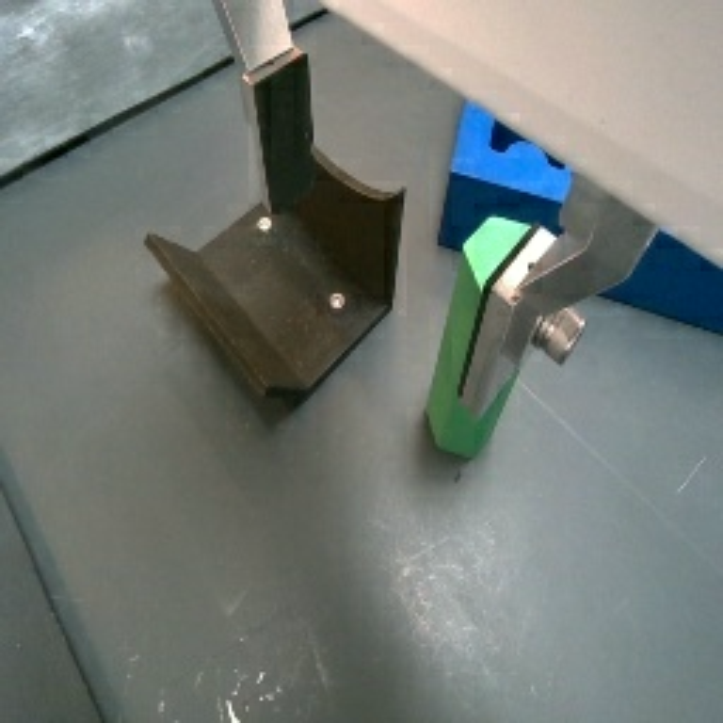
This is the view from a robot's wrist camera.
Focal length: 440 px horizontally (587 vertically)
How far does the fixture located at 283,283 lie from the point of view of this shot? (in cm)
It's 30 cm away.
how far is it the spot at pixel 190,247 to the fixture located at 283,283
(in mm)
Estimated: 78 mm.
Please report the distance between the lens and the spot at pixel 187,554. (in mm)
About 224 mm.
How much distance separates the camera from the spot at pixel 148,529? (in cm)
It's 23 cm away.
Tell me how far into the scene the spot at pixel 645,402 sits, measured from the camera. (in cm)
The spot at pixel 645,402 sits about 27 cm away.
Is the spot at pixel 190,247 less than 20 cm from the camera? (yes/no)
No
